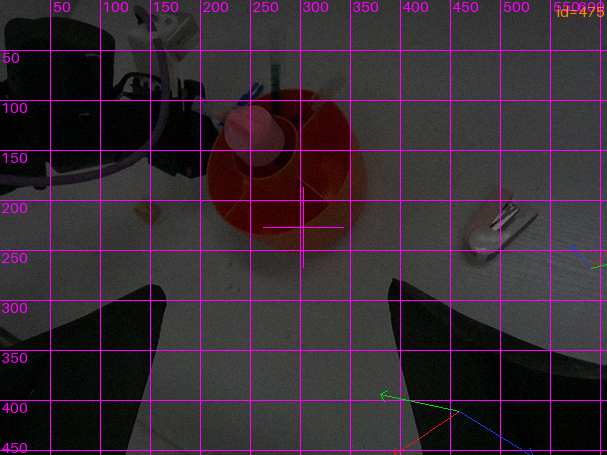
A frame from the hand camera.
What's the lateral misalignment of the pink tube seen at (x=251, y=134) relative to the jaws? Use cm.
2.3 to the left
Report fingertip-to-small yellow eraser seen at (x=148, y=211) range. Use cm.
41.0
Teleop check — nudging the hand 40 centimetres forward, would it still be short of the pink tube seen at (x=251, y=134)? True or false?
false
